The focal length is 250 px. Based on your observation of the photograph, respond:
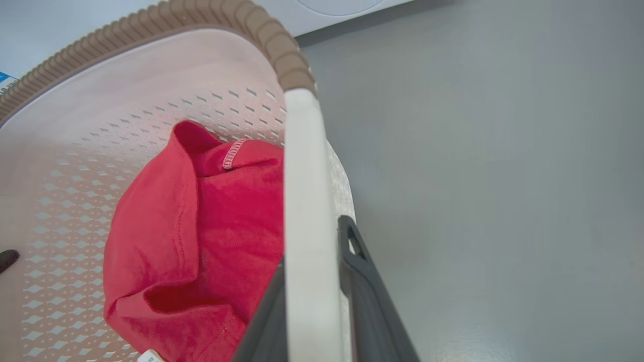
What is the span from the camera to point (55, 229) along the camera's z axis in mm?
198

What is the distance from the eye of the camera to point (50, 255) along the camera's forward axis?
19.6cm

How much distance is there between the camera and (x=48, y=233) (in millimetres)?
196

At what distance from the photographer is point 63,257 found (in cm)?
20.0

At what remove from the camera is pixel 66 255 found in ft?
0.66
